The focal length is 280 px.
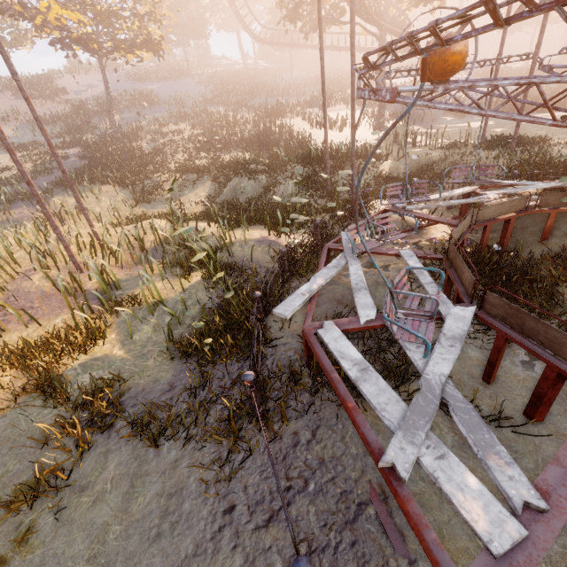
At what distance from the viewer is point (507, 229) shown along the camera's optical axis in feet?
23.9

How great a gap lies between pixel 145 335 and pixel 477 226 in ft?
27.6

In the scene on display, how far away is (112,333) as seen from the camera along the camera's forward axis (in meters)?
6.71

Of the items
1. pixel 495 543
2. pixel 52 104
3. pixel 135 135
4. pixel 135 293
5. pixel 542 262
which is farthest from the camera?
pixel 52 104

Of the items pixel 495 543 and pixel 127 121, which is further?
pixel 127 121

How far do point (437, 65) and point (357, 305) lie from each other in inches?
127

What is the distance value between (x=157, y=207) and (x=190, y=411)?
14255 millimetres

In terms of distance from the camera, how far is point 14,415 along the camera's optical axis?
4910 millimetres

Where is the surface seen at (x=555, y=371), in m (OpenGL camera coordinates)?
(3.26, -1.06, -3.40)

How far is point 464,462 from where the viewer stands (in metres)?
3.74

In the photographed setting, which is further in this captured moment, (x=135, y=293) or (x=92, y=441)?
(x=135, y=293)

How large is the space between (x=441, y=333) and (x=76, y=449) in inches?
218

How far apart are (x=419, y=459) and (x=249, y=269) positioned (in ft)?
21.6

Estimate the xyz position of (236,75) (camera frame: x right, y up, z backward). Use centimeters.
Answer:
(-755, 3371, -4600)

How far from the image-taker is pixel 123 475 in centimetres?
381

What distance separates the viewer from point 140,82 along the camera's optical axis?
45000 millimetres

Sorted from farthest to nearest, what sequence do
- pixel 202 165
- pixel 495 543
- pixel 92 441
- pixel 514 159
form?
pixel 202 165
pixel 514 159
pixel 92 441
pixel 495 543

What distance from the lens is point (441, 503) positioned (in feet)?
11.1

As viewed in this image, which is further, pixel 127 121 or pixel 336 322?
pixel 127 121

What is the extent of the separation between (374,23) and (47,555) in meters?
27.0

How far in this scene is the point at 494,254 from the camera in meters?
6.81

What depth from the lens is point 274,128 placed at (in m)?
26.3

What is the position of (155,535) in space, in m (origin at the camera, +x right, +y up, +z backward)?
(-1.45, -2.85, -3.21)
